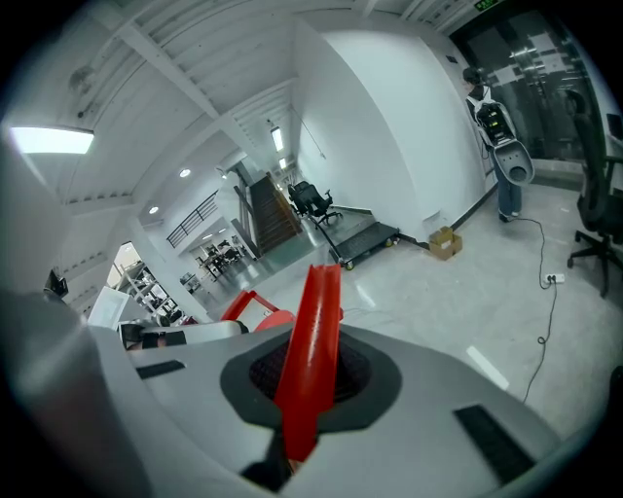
How much farther into the scene does the surface at (348, 234) lie than the surface at (396, 289)? Answer in centimetres. -> 105 cm.
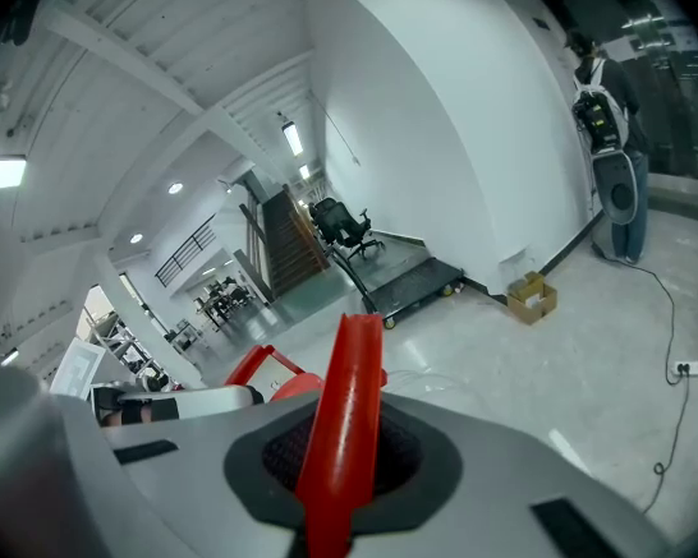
How much farther into the scene does the surface at (280, 286) lie than the surface at (450, 226)? Answer in centimetres. -> 274 cm.
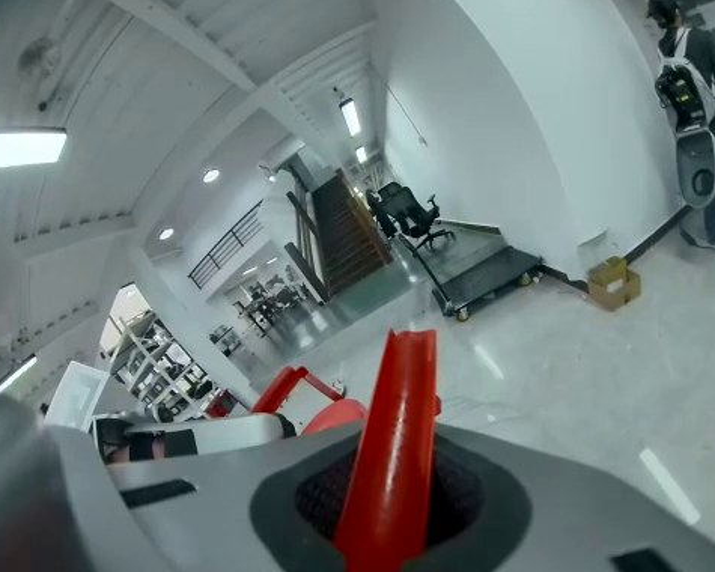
How much farther into the scene does the surface at (321, 226) lie than the surface at (447, 191)? Answer in centimetres. -> 330 cm.
